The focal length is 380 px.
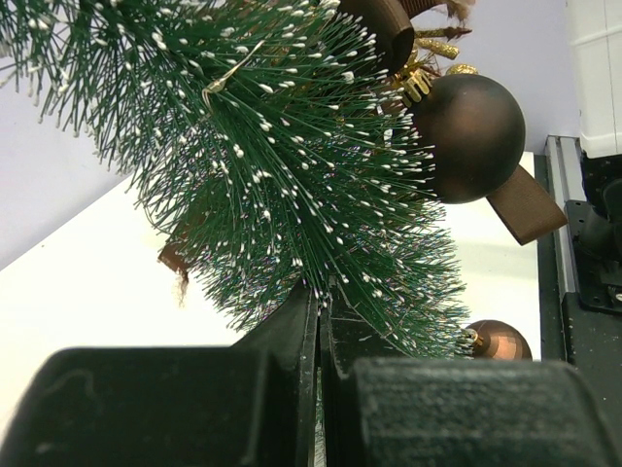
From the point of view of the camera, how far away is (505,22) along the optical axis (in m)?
0.607

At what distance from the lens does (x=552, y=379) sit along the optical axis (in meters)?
0.032

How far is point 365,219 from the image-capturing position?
0.127 meters

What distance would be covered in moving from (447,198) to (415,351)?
0.204 feet

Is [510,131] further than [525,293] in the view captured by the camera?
No

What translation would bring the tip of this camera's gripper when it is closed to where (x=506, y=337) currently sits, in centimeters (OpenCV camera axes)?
(12.4, 4.8, 9.6)

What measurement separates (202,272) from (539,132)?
0.744 m

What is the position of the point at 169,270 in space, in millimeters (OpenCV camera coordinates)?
(-199, 50, 514)

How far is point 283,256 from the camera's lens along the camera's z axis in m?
0.126

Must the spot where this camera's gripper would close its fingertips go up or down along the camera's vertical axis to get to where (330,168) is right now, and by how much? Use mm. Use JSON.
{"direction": "up", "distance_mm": 39}

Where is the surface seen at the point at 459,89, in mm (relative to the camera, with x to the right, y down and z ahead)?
(51, -52, 135)

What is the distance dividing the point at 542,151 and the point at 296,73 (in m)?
0.751

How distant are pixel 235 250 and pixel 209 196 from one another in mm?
21

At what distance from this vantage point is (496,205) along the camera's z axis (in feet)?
0.515

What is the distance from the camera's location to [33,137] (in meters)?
0.566

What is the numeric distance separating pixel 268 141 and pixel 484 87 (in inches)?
3.34

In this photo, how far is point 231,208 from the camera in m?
0.117

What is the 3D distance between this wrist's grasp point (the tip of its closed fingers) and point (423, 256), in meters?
0.043

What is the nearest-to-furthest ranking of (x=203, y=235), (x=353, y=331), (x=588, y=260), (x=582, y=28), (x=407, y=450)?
(x=407, y=450)
(x=353, y=331)
(x=203, y=235)
(x=582, y=28)
(x=588, y=260)

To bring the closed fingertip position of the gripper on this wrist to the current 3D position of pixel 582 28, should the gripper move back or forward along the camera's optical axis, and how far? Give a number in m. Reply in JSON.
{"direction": "forward", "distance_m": 0.168}

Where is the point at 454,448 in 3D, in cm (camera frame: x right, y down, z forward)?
(1.1, 1.6, 2.9)

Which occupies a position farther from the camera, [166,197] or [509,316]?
[509,316]

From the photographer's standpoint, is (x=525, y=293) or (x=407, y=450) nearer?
(x=407, y=450)

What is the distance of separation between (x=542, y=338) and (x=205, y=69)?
417 mm

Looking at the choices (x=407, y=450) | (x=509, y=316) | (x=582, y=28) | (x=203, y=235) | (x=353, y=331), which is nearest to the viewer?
(x=407, y=450)

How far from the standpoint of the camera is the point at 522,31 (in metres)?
0.606

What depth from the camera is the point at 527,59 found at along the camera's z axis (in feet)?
2.059
